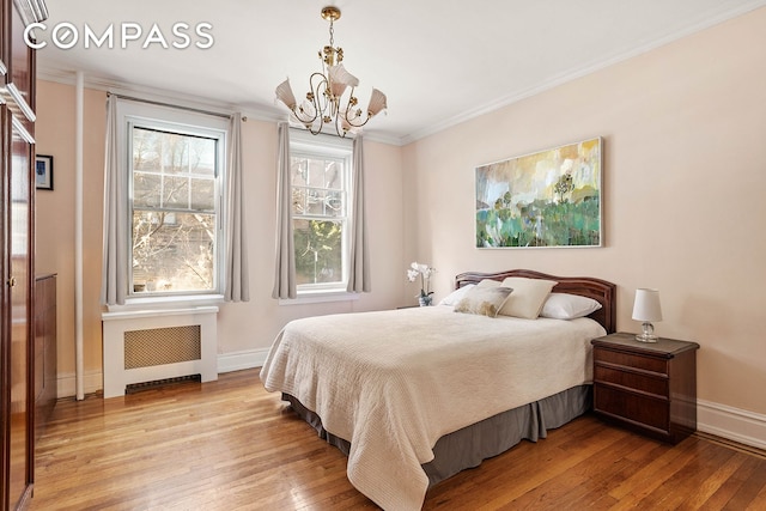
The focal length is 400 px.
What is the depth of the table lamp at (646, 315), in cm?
262.3
